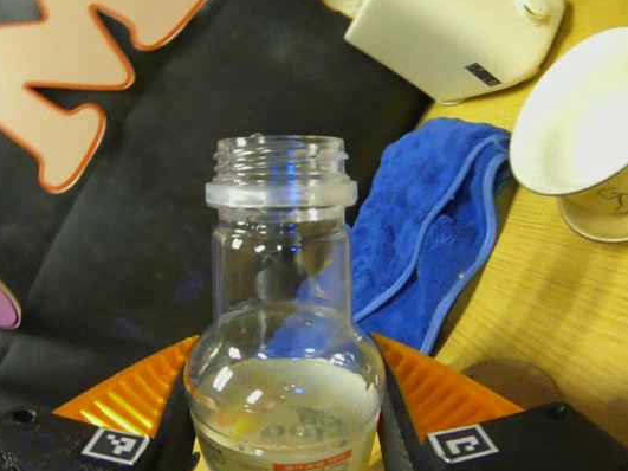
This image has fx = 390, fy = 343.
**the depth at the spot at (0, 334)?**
Approximately 16.3 inches.

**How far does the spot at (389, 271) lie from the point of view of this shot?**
11.4 inches or so.

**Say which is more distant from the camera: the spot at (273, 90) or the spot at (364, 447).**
The spot at (273, 90), by depth.

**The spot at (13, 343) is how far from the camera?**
16.7 inches from the camera.

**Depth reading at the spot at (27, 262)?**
Its depth is about 15.4 inches.

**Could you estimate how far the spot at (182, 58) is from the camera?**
Looks like 14.5 inches.

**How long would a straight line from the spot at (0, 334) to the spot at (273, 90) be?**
I'd say 22.5 inches.

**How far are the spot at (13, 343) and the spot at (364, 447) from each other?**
They're about 23.0 inches apart.

